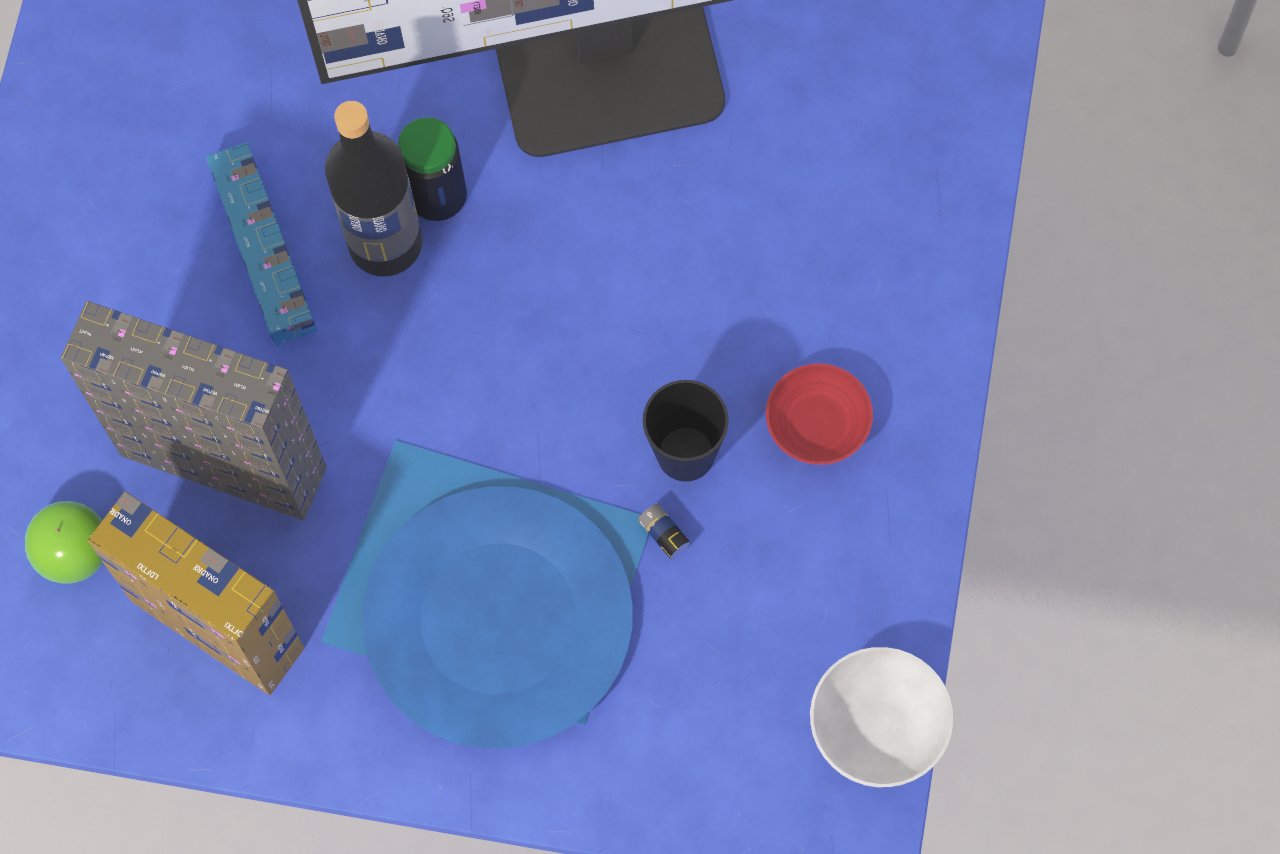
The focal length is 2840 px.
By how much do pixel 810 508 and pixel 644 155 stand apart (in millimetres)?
412

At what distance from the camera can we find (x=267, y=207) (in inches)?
112.47

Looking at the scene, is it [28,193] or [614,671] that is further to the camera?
[28,193]

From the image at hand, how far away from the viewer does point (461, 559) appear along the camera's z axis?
276.6 cm

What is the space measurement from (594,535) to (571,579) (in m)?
0.048

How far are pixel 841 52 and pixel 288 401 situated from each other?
738 millimetres

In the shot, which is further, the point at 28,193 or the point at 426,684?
the point at 28,193

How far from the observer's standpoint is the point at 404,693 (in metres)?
2.715

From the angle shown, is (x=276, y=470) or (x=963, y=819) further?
(x=963, y=819)

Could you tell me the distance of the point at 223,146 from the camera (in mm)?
2920

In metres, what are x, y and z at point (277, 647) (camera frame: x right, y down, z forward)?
(-0.340, 0.207, 2.660)

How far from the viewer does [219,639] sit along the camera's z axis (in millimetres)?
2596

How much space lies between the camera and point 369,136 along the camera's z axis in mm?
2627

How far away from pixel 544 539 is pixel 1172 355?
1.266 metres

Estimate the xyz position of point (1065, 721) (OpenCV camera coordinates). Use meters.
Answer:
(0.536, 0.371, 3.578)

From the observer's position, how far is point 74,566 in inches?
106.98

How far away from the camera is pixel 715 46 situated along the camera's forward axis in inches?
115.97
